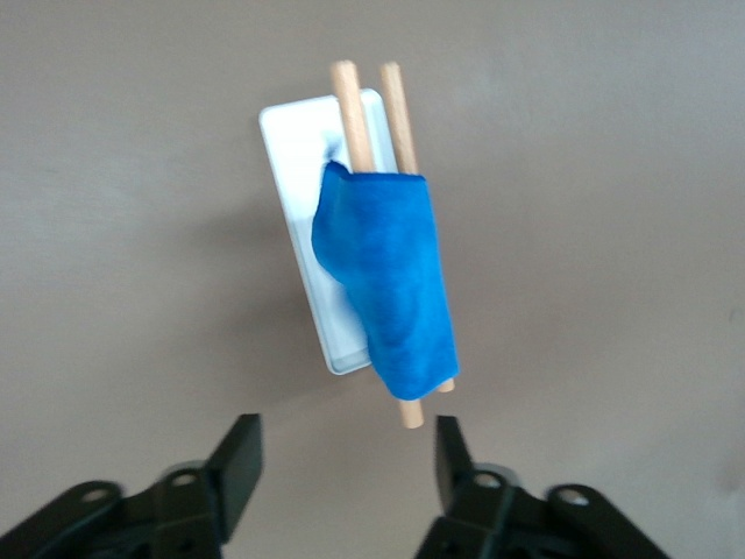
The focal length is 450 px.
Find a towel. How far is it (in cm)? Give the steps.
Location: (374, 221)
Endpoints: (363, 173), (401, 398)
Size in the image = √((401 - 363)² + (398 - 173)²) = 228 px
Physical size ≈ 15.4 cm
Distance from the camera = focal length · physical size / size in the image = 450 · 15.4 / 228 = 30.4 cm
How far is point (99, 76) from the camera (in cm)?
33.0
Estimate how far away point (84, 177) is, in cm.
33.7
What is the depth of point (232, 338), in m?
0.393
